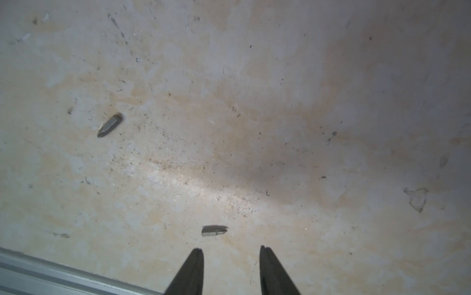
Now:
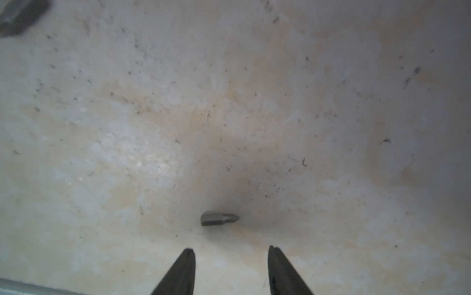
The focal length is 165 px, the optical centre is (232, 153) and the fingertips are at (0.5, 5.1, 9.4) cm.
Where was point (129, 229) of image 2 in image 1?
[157, 238]
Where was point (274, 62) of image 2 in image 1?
[240, 136]
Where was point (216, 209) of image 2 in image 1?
[212, 225]
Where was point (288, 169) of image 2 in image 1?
[257, 198]
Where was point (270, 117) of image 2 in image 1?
[241, 167]
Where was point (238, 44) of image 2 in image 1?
[218, 129]
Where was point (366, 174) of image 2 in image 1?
[313, 200]
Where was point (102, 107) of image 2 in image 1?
[145, 166]
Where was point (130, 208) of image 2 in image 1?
[158, 224]
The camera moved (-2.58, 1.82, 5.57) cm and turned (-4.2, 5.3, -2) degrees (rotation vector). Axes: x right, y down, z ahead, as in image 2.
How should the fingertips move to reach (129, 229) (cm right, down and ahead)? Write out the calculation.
Same point in image 1: (157, 238)
Lens distortion: small
With the camera's turn undone = (157, 238) rotated by (4.2, -5.3, 2) degrees = (138, 224)
Shift in x = 138 - 129 = 9 px, too small to triangulate
Depth by eye ≈ 10.3 cm
Right of the camera ≈ -6.4 cm
Down from the camera ≈ 4.4 cm
From the fingertips = (right, down, depth) - fingertips = (-6.4, 4.4, 10.3) - (0.5, 5.1, 9.4) = (-6.9, -0.7, 0.9) cm
Between the fingers? no
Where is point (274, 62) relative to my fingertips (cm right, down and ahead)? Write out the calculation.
Same point in image 1: (240, 136)
Lens distortion: small
With the camera's turn undone = (240, 136) rotated by (4.2, -5.3, 2) degrees = (226, 124)
Shift in y = 124 - 62 = 62 px
Pixels from centre = 124 - 153 = -29 px
Depth = (focal length × move down - pixels from centre × move ahead) / shift = (165 × 1.82 - (-29) × 5.57) / 62 = (300.3 - (-161.53)) / 62 = 461.83 / 62 = 7.4 cm
Right of the camera ≈ 1.9 cm
Down from the camera ≈ -3.9 cm
From the fingertips = (right, down, depth) - fingertips = (1.9, -3.9, 7.4) - (0.5, 5.1, 9.4) = (1.4, -9.0, -2.0) cm
Between the fingers? no
